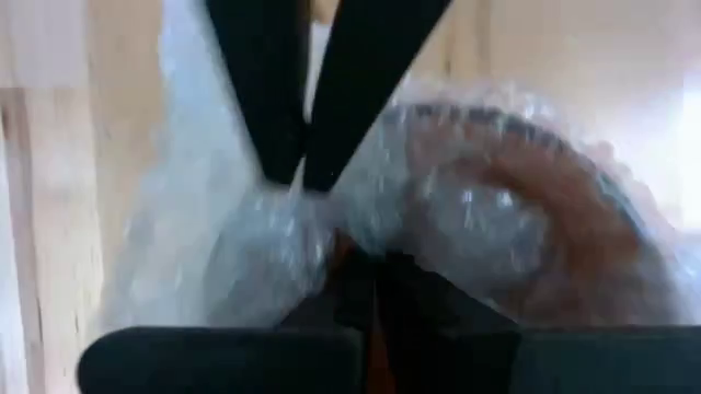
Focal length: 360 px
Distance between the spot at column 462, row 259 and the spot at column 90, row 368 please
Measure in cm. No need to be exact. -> About 9 cm.
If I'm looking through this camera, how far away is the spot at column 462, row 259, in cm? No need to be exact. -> About 11 cm.
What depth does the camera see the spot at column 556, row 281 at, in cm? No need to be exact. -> About 11 cm.
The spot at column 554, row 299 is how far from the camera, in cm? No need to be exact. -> About 11 cm.
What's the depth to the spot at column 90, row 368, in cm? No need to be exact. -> About 4 cm.
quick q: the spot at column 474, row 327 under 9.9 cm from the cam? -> Yep.
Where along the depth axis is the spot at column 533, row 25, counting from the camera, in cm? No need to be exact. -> About 15 cm.
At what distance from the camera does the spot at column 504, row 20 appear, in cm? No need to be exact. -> About 15 cm.
